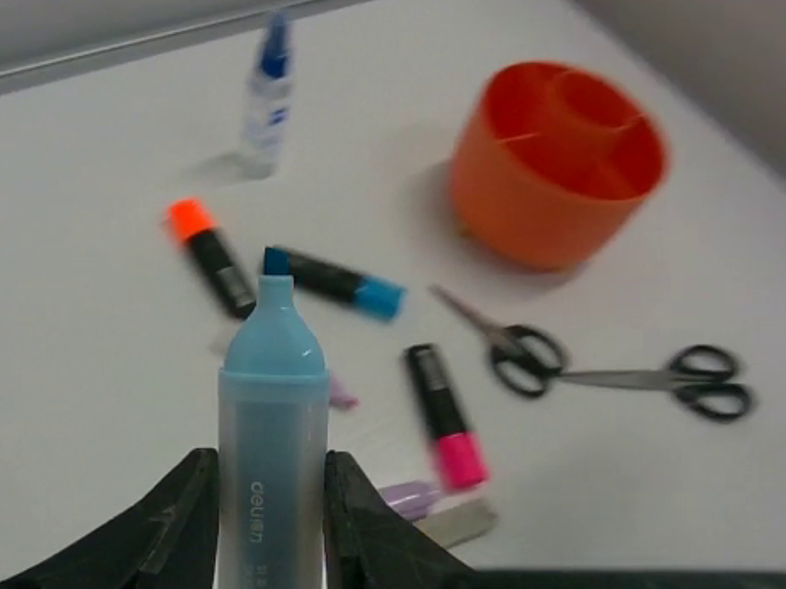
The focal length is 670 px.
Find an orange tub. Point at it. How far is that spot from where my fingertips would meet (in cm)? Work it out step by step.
Where the fingertips would meet: at (269, 465), depth ≈ 14.9 cm
Orange tub: at (559, 155), depth ≈ 46.9 cm
Ahead = object depth − fingertip depth = 46.9 − 14.9 = 32.0 cm
Right of the fingertips ≈ 19.4 cm
Down from the fingertips ≈ -18.5 cm
Distance = √(ahead² + right² + down²) = √(32.0² + 19.4² + (-18.5)²) = 41.7 cm
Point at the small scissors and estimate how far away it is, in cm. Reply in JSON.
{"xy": [525, 359], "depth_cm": 48.7}
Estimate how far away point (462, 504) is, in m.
0.416
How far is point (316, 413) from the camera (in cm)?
13.8
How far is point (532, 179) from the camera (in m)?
0.447
